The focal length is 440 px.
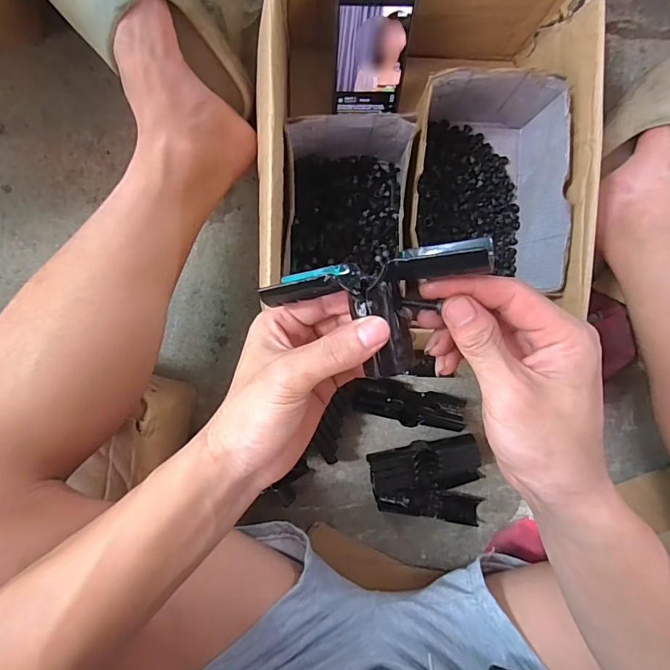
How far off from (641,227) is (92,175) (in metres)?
0.579

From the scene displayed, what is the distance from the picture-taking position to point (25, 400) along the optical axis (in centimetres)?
31.4

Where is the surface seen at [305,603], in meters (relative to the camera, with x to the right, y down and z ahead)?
(-0.027, 0.253, 0.419)

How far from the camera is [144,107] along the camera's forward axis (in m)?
0.383

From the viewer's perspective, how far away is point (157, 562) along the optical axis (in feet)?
0.838

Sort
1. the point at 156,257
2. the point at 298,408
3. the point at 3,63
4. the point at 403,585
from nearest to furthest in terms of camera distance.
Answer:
1. the point at 298,408
2. the point at 156,257
3. the point at 3,63
4. the point at 403,585

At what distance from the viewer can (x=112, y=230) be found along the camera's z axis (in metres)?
0.368

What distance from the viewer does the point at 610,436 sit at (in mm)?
565

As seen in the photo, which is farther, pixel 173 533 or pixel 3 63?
pixel 3 63

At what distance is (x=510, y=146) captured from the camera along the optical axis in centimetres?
50.7

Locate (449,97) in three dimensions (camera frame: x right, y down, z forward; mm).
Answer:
(119, -245, 447)

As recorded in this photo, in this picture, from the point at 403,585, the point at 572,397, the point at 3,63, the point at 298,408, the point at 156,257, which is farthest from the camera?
the point at 403,585

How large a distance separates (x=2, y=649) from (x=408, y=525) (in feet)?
1.379

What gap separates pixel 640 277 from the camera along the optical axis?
0.423 metres

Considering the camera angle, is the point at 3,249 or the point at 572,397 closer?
the point at 572,397

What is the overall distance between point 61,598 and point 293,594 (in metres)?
0.227

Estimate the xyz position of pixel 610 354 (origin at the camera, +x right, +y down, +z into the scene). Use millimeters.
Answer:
(329, 23, 518)

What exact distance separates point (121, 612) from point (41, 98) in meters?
0.503

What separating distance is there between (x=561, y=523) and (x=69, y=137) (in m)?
0.572

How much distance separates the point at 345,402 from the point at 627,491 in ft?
1.221

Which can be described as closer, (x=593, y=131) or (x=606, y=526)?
(x=606, y=526)

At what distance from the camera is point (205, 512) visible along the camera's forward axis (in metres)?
0.260

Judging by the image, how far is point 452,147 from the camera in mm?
493
